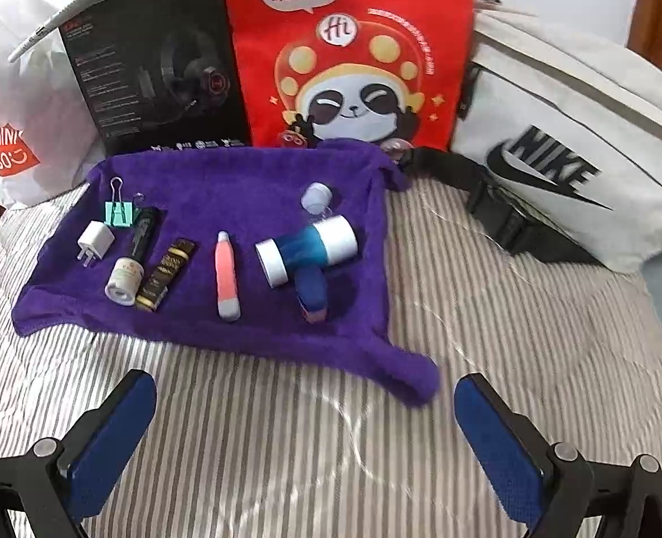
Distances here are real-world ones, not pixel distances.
Between point <159, 415> and point <46, 292>, what's the distance?
=> 16.3 cm
Point <407, 21> and point <159, 415>: which is further from the camera?
=> point <407, 21>
Which would the camera see as farther away: point <46, 292> or point <24, 272>?
=> point <24, 272>
ok so point <24, 396> and point <189, 504>, which one is further away from the camera in this shot
=> point <24, 396>
Give an estimate of the distance between point <230, 488> and point <407, 21>.
=> 40.6 cm
From point <24, 396>, how far is point <24, 272>?
=> 17.0 cm
Give the depth of point <230, 488> relative to the camera.
=> 19.4 cm
